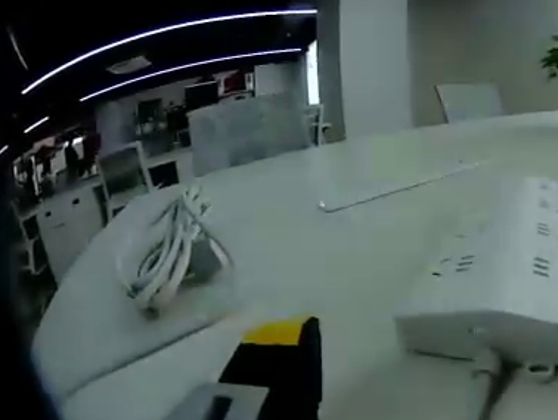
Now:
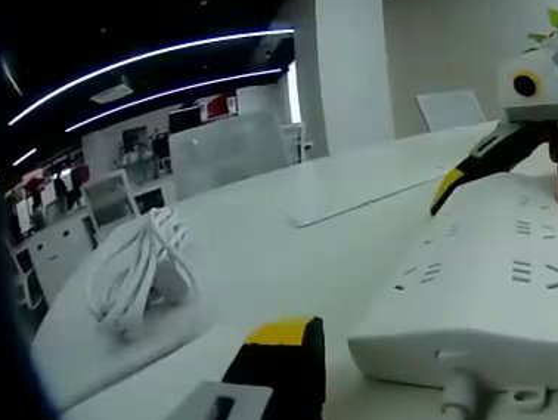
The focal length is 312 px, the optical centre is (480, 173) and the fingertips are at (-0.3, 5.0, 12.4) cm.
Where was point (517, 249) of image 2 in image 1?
[537, 247]
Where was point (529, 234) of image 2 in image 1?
[547, 235]
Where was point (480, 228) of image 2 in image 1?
[506, 226]
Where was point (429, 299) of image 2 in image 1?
[464, 285]
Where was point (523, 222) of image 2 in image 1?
[542, 224]
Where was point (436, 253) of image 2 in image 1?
[468, 247]
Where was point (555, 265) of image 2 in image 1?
out of view
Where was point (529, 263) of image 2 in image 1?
[547, 261]
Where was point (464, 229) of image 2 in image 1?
[492, 227]
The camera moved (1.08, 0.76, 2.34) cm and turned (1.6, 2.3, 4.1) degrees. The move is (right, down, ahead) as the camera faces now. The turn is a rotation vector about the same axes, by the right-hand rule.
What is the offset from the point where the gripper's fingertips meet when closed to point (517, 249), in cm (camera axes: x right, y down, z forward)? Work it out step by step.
In image 1: (537, 247)
Lens distortion: too large to triangulate
Depth ≈ 14.1 cm
Right of the camera = (x - centre x) * depth / focal length = (517 - 480) * 14.1 / 312 = 1.7 cm
Down from the camera = (y - centre y) * depth / focal length = (249 - 173) * 14.1 / 312 = 3.4 cm
From the fingertips = (right, down, depth) - fingertips = (1.7, 3.4, 14.1) - (-0.3, 5.0, 12.4) = (2.0, -1.6, 1.7) cm
Would the fingertips close on that exact spot? no
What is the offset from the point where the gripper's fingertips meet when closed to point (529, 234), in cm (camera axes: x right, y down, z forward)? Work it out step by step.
In image 1: (547, 235)
Lens distortion: too large to triangulate
Depth ≈ 15.9 cm
Right of the camera = (x - centre x) * depth / focal length = (529 - 480) * 15.9 / 312 = 2.5 cm
Down from the camera = (y - centre y) * depth / focal length = (234 - 173) * 15.9 / 312 = 3.1 cm
From the fingertips = (right, down, depth) - fingertips = (2.5, 3.1, 15.9) - (-0.3, 5.0, 12.4) = (2.8, -1.9, 3.5) cm
Would the fingertips close on that exact spot? no
